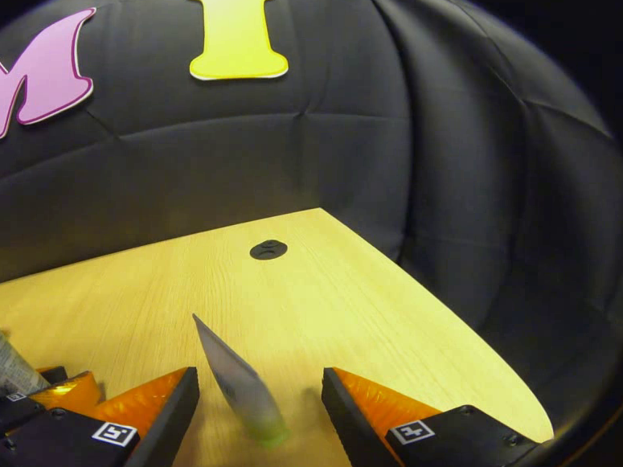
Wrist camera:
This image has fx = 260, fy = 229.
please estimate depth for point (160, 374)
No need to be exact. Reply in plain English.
Roughly 6 inches from the viewpoint.

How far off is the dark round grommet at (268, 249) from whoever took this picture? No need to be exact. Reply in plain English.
Maybe 15 inches.

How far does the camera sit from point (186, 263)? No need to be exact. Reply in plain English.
Looks like 14 inches.

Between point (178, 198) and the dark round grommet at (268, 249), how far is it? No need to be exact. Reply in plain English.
It's about 8 inches.

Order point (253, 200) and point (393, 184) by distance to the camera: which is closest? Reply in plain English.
Point (253, 200).

